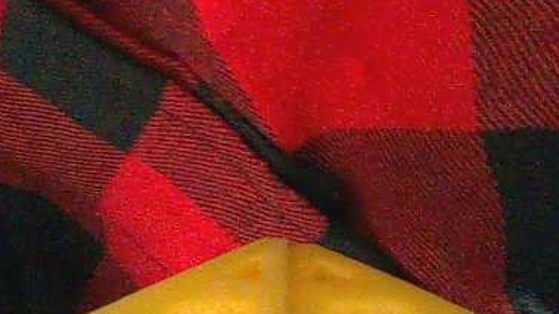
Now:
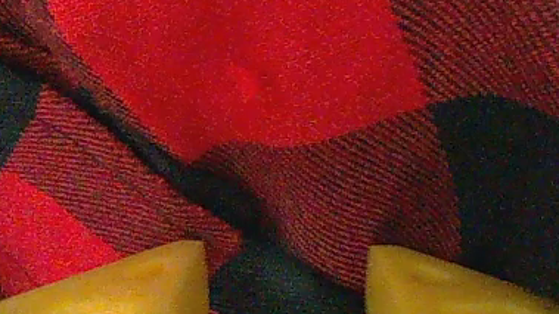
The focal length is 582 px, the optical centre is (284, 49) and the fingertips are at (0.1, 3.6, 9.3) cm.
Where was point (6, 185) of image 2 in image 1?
[130, 168]
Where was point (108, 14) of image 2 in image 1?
[245, 16]
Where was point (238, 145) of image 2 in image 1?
[335, 131]
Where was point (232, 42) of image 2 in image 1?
[344, 39]
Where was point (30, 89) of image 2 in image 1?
[158, 85]
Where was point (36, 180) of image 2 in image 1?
[156, 164]
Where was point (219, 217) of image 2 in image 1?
[309, 201]
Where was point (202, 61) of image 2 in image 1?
[318, 56]
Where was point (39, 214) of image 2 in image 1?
[156, 194]
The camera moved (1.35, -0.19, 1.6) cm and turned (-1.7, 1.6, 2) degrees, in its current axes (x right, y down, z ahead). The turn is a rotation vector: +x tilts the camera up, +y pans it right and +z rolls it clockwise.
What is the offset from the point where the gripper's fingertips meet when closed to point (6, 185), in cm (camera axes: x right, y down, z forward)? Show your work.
Match in image 1: (130, 168)
Lens distortion: small
With the camera's turn undone = (130, 168) rotated by (1.7, -1.6, -2) degrees = (117, 157)
Parallax in x = 117 - 6 = 111 px
Pixels from centre = 117 - 284 = -167 px
Depth = (focal length * move right - pixels from centre * move ahead) / parallax = (582 * 1.35 - (-167) * 1.6) / 111 = (785.7 - (-267.2)) / 111 = 1052.9 / 111 = 9.5 cm
Right of the camera = (x - centre x) * depth / focal length = (6 - 284) * 9.5 / 582 = -4.5 cm
Down from the camera = (y - centre y) * depth / focal length = (185 - 49) * 9.5 / 582 = 2.2 cm
Offset = (right, down, depth) - fingertips = (-4.5, 2.2, 9.5) - (0.1, 3.6, 9.3) = (-4.6, -1.4, 0.2) cm
Between the fingers? maybe
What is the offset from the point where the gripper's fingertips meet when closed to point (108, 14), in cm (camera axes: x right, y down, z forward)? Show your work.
Match in image 1: (245, 16)
Lens distortion: small
With the camera's turn undone = (245, 16) rotated by (1.7, -1.6, -2) degrees = (227, 0)
Parallax in x = 227 - 108 = 119 px
Pixels from centre = 227 - 284 = -57 px
Depth = (focal length * move right - pixels from centre * move ahead) / parallax = (582 * 1.35 - (-57) * 1.6) / 119 = (785.7 - (-91.2)) / 119 = 876.9 / 119 = 7.4 cm
Right of the camera = (x - centre x) * depth / focal length = (108 - 284) * 7.4 / 582 = -2.2 cm
Down from the camera = (y - centre y) * depth / focal length = (14 - 49) * 7.4 / 582 = -0.4 cm
Offset = (right, down, depth) - fingertips = (-2.2, -0.4, 7.4) - (0.1, 3.6, 9.3) = (-2.3, -4.0, -1.9) cm
Between the fingers? no
